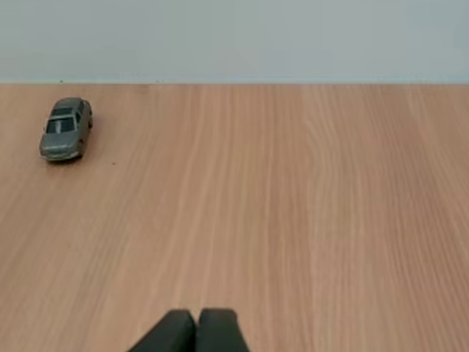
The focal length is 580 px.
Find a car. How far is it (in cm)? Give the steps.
Position in the image: (69, 125)
Edge pixels: (47, 124), (87, 136)
Apparent size = √((87 - 47)² + (136 - 124)²) = 42 px
Actual size ≈ 2.8 cm
Distance = focal length · actual size / apparent size = 580 · 2.8 / 42 = 38.7 cm
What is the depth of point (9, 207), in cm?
35.5
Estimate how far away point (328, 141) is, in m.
0.415
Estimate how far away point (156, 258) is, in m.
0.318
